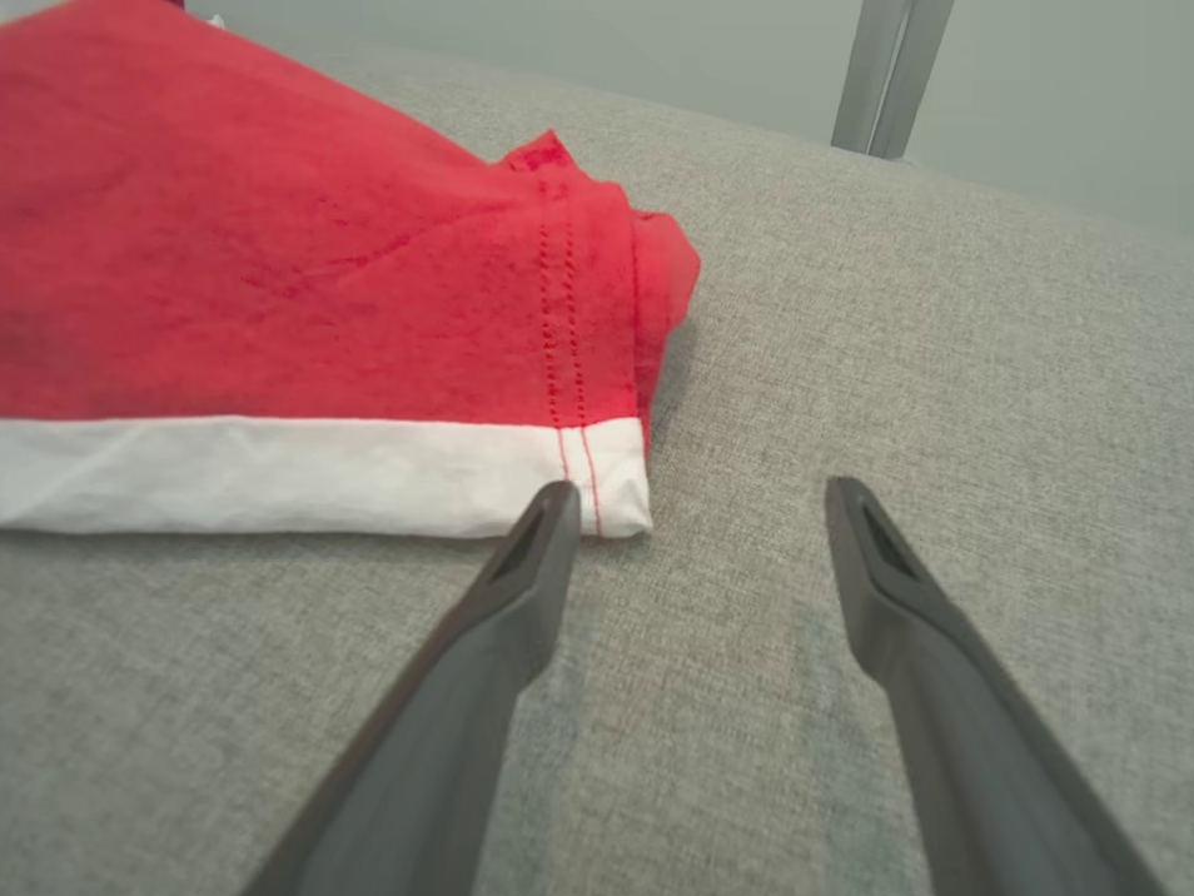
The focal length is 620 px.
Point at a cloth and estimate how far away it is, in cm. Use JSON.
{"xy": [259, 320], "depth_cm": 11.5}
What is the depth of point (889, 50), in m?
0.540
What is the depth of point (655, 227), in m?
0.133
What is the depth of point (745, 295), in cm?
19.5
